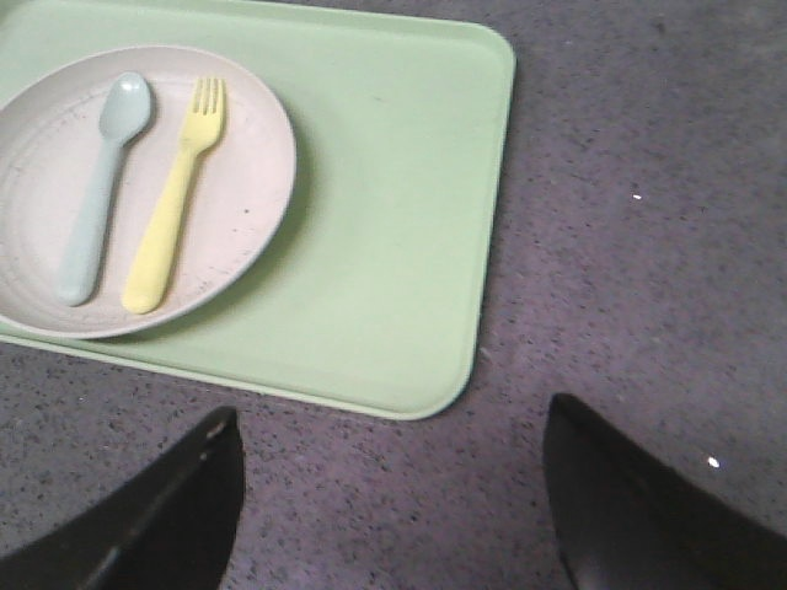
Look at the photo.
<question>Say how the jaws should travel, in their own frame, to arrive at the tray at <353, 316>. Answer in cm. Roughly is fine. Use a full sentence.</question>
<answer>The TCP reaches the tray at <353, 316> after a tool-frame translation of 2 cm to the left, 6 cm down and 20 cm forward.</answer>
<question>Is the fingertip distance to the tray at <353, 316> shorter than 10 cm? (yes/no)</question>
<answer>no</answer>
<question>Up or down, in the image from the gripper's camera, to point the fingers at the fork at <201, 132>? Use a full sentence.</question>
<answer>Pointing the TCP at the fork at <201, 132> means moving it in the image up.</answer>
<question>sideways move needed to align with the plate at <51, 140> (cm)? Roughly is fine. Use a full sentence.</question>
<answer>Measured sideways from the fingers, the position of the plate at <51, 140> is 22 cm to the left.</answer>
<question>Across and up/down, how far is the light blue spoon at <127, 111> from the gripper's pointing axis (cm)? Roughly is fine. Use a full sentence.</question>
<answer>In the gripper's own frame, pointing the fingers straight at the light blue spoon at <127, 111> calls for a shift of 17 cm to the left and 4 cm up.</answer>
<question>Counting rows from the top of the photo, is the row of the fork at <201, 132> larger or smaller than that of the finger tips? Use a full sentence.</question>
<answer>The row number is smaller for the fork at <201, 132>.</answer>
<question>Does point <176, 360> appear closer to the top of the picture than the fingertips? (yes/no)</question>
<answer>Yes.</answer>
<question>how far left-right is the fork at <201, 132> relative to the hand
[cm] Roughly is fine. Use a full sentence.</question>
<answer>The lateral offset of the fork at <201, 132> from the gripper fingertips is 12 cm to the left.</answer>
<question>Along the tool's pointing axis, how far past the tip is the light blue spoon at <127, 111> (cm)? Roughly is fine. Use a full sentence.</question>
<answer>The fingertips would come level with the light blue spoon at <127, 111> after a forward move of 29 cm.</answer>
